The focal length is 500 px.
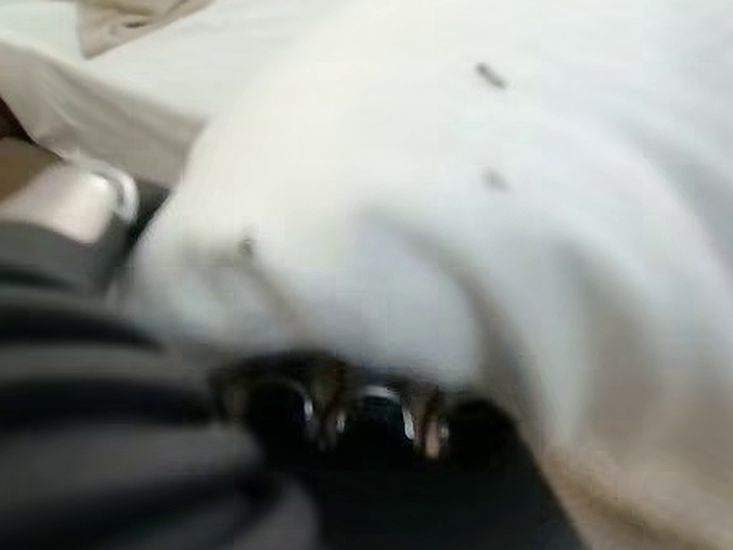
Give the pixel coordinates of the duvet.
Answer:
(560, 147)

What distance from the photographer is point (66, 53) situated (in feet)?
1.57

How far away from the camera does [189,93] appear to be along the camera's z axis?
445 mm

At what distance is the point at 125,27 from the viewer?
49.5 centimetres

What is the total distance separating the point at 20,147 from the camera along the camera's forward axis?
61.3 centimetres

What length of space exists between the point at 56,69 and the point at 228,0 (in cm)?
20.6

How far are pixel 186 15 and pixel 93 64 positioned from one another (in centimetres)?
12.1

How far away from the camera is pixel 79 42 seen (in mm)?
485

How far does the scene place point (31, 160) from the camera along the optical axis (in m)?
0.60

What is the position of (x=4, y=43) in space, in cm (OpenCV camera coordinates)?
(-40.8, -25.9, 50.0)

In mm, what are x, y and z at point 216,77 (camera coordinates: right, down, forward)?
(-146, -194, 459)

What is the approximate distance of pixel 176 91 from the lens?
1.465 feet

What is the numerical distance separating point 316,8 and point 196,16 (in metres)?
0.14

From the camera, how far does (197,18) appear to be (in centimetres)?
51.5
